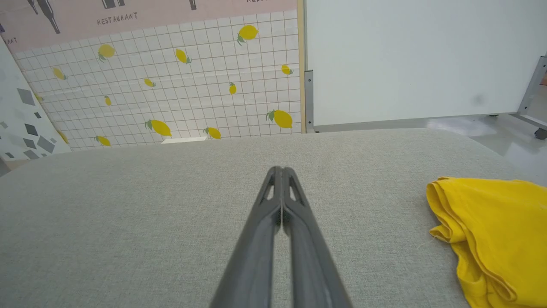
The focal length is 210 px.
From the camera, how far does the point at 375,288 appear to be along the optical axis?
0.602 ft

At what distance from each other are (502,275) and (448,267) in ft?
0.130

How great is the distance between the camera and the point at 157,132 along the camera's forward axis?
1.010 m

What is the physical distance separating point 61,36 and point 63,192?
0.858 meters

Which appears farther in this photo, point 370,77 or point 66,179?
point 370,77

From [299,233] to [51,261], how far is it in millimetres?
323

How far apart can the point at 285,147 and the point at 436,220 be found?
0.828 ft

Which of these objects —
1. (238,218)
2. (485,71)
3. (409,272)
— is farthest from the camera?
(485,71)

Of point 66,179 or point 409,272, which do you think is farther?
point 66,179

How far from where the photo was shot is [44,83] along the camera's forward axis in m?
0.892

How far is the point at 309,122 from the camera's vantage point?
111.6 cm

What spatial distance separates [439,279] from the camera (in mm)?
185

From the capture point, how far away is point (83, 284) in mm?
205

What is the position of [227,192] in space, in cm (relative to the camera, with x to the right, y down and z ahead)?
(-6.6, 5.5, 30.1)

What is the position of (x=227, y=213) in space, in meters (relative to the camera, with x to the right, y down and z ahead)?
(-0.058, 0.076, 0.267)

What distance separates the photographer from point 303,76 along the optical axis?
33.68 inches

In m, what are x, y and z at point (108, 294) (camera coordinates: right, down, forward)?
(-0.160, 0.136, 0.196)

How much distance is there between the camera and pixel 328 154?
37.2 centimetres

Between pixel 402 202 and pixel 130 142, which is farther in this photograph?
pixel 130 142

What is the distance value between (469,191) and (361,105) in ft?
3.063

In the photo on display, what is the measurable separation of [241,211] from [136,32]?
889mm

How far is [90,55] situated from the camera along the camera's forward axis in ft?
2.728

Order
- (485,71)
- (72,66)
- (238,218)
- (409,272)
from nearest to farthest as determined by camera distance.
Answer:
(409,272), (238,218), (72,66), (485,71)
